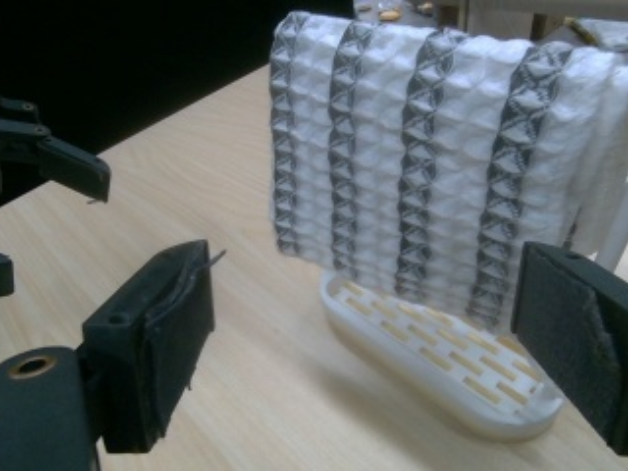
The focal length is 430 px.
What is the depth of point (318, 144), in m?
0.192
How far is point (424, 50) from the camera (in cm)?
14.9
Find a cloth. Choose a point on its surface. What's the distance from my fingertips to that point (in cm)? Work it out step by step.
Where the fingertips would meet: at (356, 260), depth ~ 11.2 cm
Cloth: at (454, 138), depth ~ 15.0 cm
Ahead = object depth - fingertip depth = 15.0 - 11.2 = 3.8 cm
Right of the fingertips ~ 3.7 cm
Down from the fingertips ~ -4.1 cm
Straight-line distance = sqrt(ahead**2 + right**2 + down**2) = sqrt(3.8**2 + 3.7**2 + (-4.1)**2) = 6.7 cm
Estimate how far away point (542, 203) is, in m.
0.141
